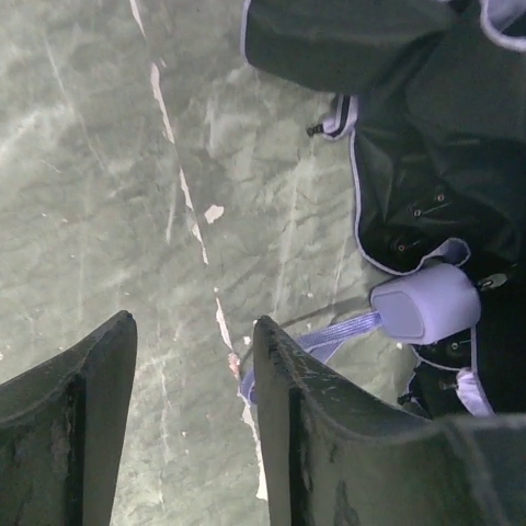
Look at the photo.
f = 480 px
Operator: how far till the fingertips are even with the lilac handle located at (425, 302)
[a] 7 millimeters
[b] 13 millimeters
[c] 45 millimeters
[d] 24 millimeters
Robot: [d]
Operator: pointing line of jaws within 40 millimeters of the lilac handle located at (425, 302)
[a] No
[b] Yes
Robot: [a]
